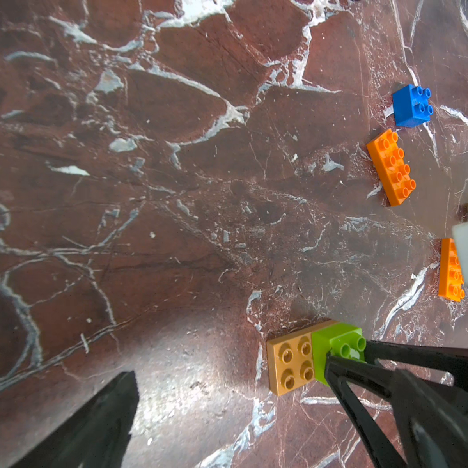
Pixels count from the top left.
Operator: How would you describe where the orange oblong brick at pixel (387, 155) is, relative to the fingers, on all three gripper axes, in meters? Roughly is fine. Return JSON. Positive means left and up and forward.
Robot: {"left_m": -0.12, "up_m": 0.04, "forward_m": 0.19}
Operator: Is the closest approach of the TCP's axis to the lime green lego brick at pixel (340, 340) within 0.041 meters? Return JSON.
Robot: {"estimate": false}
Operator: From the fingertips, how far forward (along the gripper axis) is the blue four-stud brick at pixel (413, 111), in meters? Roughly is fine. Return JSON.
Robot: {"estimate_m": 0.22}
